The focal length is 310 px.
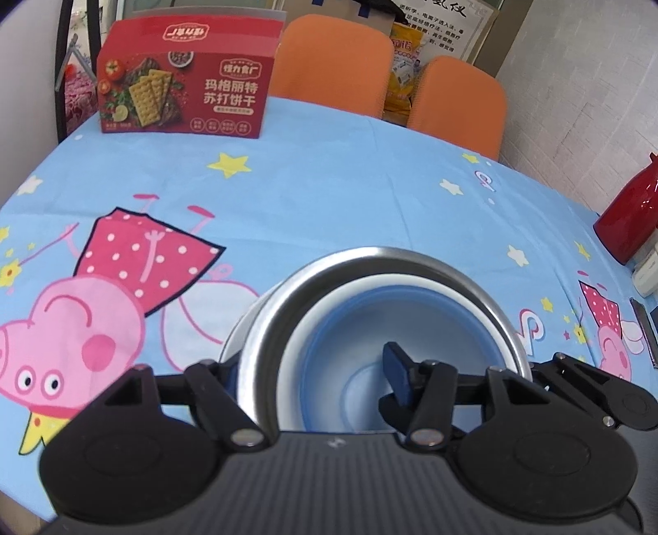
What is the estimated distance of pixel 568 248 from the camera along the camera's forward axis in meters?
0.430

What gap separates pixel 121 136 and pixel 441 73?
0.934 metres

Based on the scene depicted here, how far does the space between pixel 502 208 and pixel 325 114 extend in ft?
1.060

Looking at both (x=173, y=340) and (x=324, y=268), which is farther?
(x=173, y=340)

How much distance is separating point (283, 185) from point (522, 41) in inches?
57.62

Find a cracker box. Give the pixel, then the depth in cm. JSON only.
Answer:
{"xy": [185, 82], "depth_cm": 27.2}

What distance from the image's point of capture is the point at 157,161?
0.278m

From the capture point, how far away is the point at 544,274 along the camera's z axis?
34.8cm

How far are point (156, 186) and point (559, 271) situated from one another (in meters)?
0.525

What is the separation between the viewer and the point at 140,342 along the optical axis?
16.4 cm

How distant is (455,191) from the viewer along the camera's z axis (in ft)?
1.340

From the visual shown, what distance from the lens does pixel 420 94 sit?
0.842 metres

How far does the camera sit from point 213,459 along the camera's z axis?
50 mm

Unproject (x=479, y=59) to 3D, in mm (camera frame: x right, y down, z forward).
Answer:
(669, -1031, 1094)

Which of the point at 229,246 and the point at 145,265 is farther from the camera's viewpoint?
the point at 229,246

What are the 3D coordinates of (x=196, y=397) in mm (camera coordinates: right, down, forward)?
(-41, 35, 75)

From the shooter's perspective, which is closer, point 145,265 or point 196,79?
point 145,265

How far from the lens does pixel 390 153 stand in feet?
1.384
